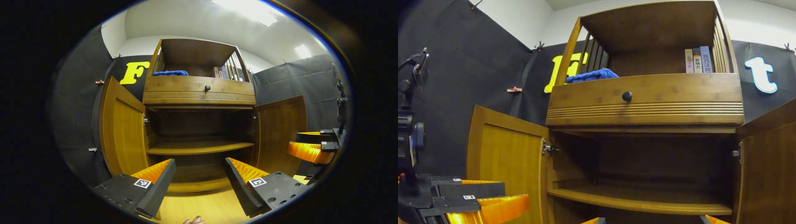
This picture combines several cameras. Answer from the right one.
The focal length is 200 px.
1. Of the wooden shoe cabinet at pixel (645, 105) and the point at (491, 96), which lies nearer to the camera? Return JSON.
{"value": "wooden shoe cabinet at pixel (645, 105)"}
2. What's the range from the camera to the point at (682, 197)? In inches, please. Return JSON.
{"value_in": 19.2}
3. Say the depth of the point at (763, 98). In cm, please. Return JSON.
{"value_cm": 72.8}
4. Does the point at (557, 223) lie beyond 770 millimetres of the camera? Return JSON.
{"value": false}
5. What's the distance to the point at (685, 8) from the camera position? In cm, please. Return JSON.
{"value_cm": 60.0}
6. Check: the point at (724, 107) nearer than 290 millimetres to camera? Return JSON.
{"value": false}
